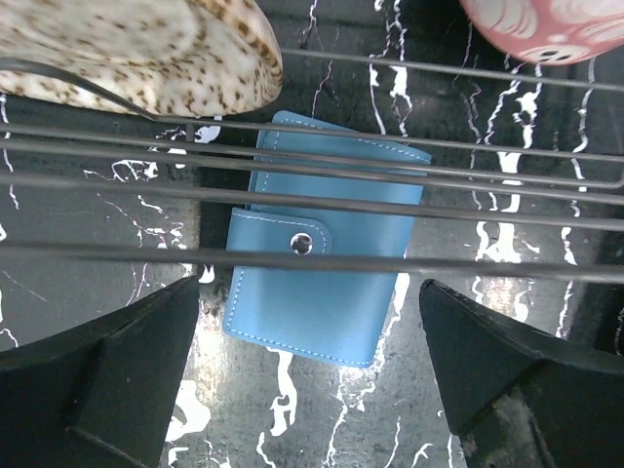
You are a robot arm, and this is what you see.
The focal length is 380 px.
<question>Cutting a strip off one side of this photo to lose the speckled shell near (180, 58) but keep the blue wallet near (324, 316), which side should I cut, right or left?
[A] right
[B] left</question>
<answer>B</answer>
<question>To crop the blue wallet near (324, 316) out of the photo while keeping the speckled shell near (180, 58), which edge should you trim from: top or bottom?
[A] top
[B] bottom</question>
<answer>B</answer>
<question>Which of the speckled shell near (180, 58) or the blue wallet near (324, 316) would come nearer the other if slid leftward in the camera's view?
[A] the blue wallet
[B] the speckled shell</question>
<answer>A</answer>
